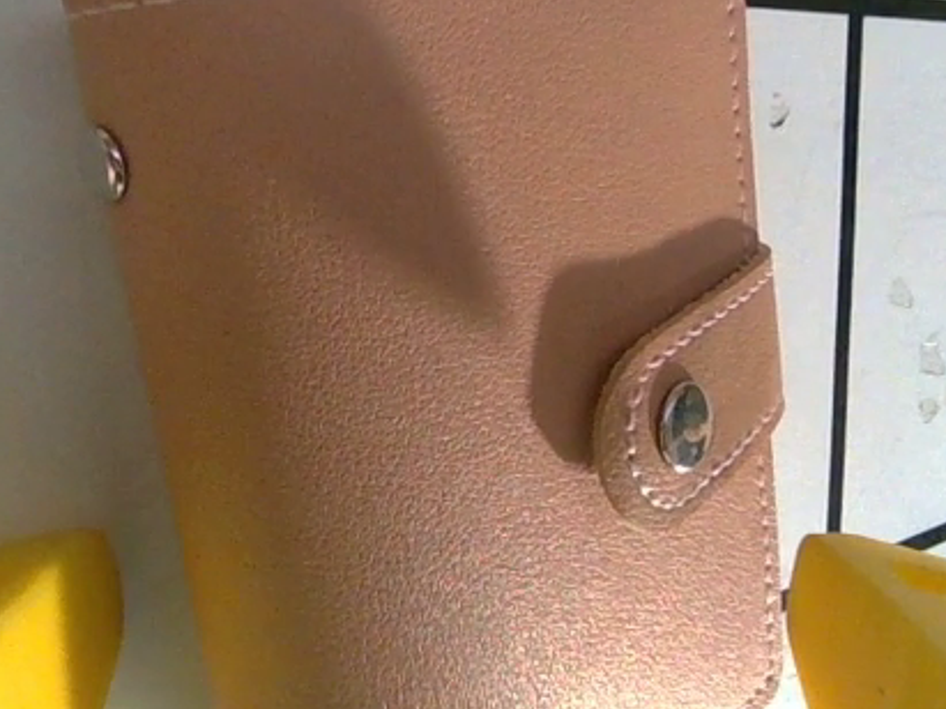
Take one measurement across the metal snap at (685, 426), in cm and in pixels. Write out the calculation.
Actual size ≈ 1.0 cm
Opposite edges: (685, 380), (685, 470)
Size in the image = 470 - 380 = 90 px
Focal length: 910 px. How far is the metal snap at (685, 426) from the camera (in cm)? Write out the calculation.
Depth = focal length * actual size / size in the image = 910 * 1.0 / 90 = 10.1 cm
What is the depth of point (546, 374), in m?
0.09
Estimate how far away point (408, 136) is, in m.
0.08
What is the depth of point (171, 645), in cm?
10.0
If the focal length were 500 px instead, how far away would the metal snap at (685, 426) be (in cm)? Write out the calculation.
Depth = focal length * actual size / size in the image = 500 * 1.0 / 90 = 5.6 cm
